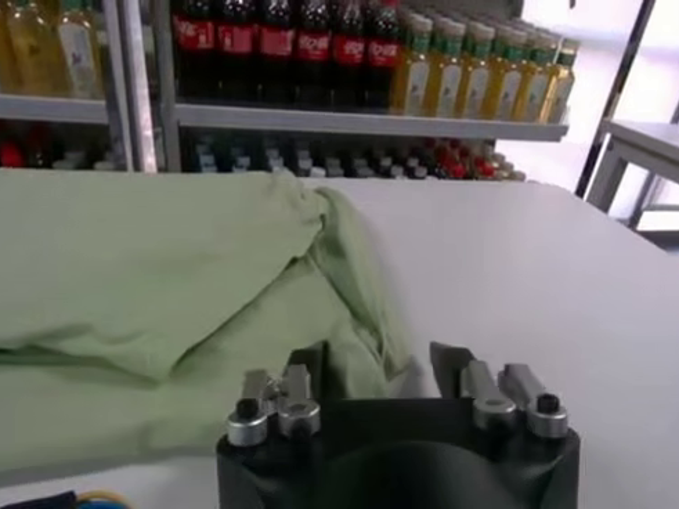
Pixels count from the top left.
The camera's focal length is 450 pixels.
How do point (215, 386) and point (491, 158) compare, which is closer to the camera?
Point (215, 386)

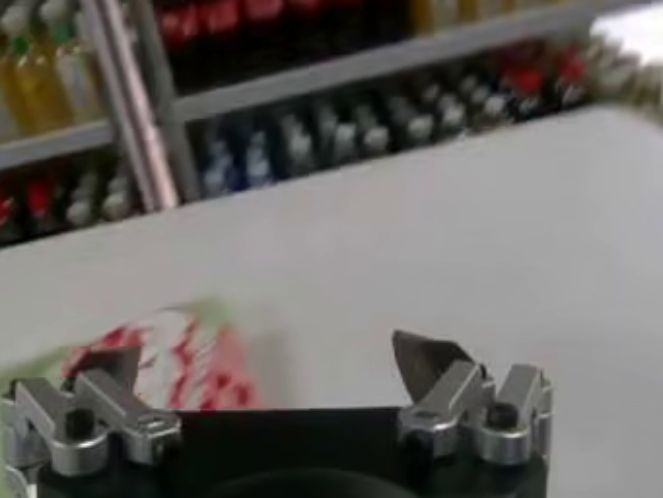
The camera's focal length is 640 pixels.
How do point (417, 69) and point (51, 195) compare, which is closer to the camera?
Point (51, 195)

